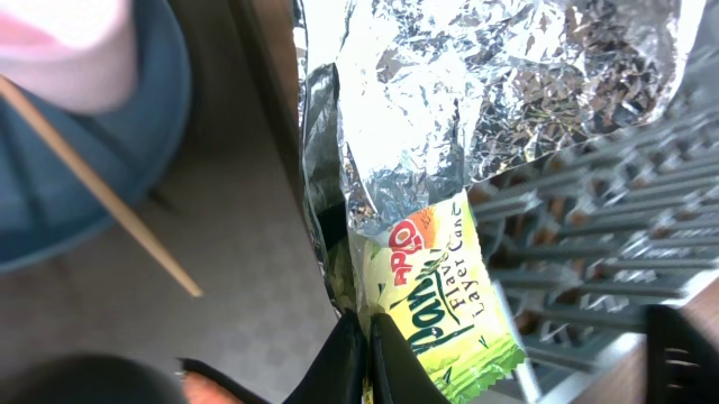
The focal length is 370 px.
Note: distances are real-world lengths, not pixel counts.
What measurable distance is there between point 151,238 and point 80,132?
0.075m

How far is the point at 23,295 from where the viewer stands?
0.196 meters

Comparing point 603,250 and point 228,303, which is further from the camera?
point 603,250

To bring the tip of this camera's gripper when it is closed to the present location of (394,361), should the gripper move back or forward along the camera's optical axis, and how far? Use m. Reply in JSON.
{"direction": "back", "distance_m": 0.029}

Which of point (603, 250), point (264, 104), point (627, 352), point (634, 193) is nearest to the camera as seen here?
point (264, 104)

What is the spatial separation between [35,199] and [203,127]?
0.100 meters

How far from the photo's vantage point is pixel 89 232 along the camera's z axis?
0.181 meters

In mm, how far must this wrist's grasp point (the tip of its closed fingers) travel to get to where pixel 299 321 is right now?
163

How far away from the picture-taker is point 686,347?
12.7 cm

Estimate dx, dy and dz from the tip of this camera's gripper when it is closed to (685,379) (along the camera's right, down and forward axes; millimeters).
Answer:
(117, 30, 35)

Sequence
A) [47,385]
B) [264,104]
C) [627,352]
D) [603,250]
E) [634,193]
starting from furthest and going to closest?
[634,193] > [603,250] > [627,352] > [264,104] > [47,385]

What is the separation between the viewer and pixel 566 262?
32.9cm

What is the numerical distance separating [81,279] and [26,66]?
0.381 ft

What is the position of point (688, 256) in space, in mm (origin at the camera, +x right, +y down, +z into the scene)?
(326, 54, 362)

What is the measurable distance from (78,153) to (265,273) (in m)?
0.132

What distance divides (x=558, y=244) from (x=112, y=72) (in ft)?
1.158

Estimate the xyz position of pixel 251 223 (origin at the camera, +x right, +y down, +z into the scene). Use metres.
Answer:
(-0.075, 0.014, 0.246)

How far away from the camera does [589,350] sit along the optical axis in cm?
30.1

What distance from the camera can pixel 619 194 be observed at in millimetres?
366

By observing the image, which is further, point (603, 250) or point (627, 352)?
point (603, 250)

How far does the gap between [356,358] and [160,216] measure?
0.199 meters

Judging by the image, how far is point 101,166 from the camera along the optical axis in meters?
0.216

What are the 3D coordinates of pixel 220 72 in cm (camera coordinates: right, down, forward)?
(-10.0, -9.2, 25.5)

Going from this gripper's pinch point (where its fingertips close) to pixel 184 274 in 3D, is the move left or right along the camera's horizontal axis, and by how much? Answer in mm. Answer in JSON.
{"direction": "left", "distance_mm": 109}

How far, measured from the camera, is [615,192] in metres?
0.364

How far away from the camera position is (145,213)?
22.4 cm

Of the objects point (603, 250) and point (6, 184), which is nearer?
point (6, 184)
